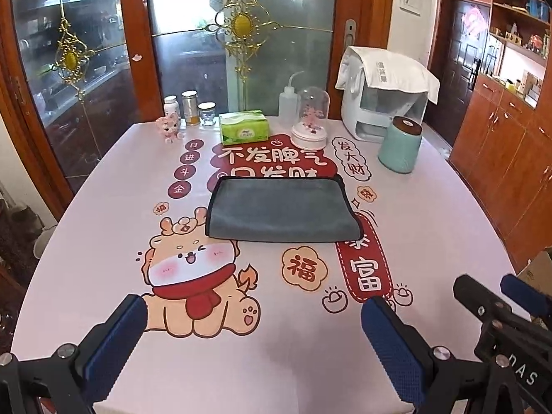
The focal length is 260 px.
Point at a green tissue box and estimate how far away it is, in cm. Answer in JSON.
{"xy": [241, 127], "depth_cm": 66.6}
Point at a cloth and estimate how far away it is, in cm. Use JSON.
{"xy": [398, 74], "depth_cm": 54.1}
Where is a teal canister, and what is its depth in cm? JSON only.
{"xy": [399, 145], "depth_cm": 56.7}
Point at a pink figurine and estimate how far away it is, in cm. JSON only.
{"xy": [169, 128], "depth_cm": 69.7}
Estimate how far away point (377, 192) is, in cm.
56.5
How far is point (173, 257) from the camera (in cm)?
44.7
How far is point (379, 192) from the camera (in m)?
0.565
